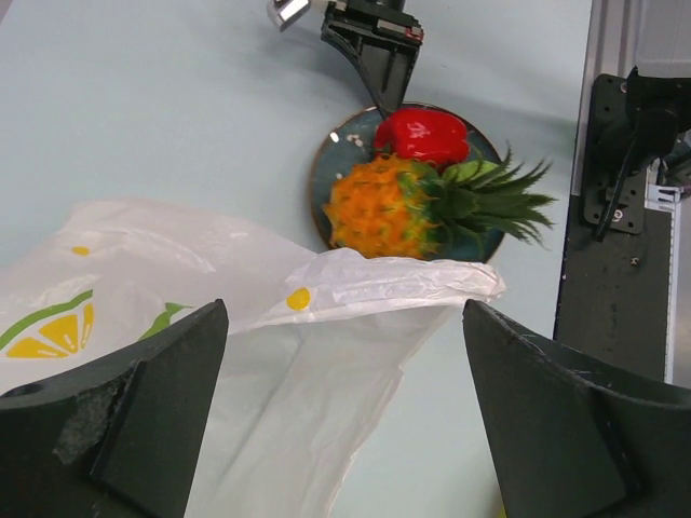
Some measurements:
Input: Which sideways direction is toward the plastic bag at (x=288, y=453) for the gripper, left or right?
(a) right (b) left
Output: (b) left
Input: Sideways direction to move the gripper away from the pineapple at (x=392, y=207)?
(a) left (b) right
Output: (a) left
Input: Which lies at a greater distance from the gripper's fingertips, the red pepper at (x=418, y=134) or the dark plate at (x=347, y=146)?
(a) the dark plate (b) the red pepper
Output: (a) the dark plate
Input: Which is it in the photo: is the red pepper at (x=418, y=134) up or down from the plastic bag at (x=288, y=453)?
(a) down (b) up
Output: (b) up
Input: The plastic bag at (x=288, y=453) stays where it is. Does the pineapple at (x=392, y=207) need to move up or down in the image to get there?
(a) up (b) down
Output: (b) down
